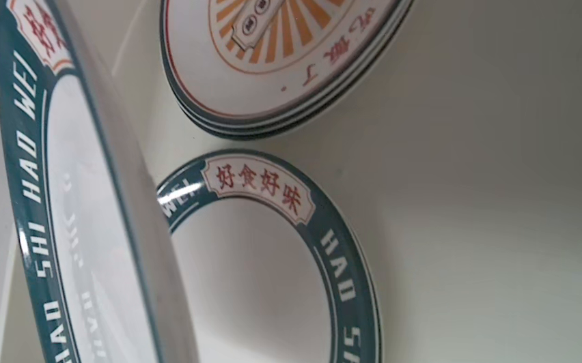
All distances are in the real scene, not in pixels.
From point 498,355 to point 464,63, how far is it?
116 mm

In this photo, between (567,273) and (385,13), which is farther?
(385,13)

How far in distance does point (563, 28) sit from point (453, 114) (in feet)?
0.154

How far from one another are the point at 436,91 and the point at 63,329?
0.641 feet

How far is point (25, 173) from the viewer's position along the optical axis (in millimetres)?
183

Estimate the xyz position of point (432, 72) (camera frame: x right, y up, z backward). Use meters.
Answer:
(0.062, 0.046, -0.232)

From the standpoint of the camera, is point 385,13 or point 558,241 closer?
point 558,241

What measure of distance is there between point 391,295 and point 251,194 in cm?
8.5

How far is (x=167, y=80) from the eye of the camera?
1.063 ft

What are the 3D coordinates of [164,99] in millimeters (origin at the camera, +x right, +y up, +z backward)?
(-91, 54, -318)

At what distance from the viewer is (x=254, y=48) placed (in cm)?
27.4

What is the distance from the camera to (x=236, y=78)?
276 mm

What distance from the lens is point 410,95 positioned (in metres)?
0.235

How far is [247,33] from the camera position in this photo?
0.279 m

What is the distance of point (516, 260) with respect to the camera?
197mm

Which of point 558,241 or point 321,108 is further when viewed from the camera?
point 321,108

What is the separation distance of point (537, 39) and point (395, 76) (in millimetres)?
57

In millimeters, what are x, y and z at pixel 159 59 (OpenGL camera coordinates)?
(-97, 82, -326)

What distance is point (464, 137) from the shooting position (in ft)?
0.712

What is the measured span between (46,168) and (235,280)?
119 millimetres

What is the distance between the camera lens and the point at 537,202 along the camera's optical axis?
0.650 feet
